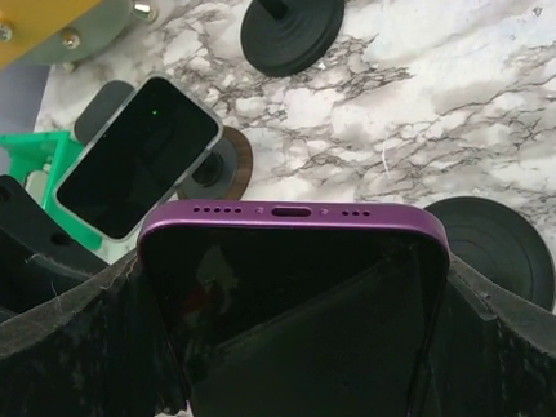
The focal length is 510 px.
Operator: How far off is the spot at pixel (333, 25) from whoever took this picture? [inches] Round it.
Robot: 18 inches
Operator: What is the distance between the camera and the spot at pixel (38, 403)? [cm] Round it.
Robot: 8 centimetres
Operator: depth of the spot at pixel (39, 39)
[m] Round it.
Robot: 0.56 metres
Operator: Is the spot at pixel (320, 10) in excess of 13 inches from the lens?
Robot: Yep
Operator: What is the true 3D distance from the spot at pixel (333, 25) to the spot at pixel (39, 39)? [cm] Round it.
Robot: 33 centimetres
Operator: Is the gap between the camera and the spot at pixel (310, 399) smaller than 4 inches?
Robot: Nope
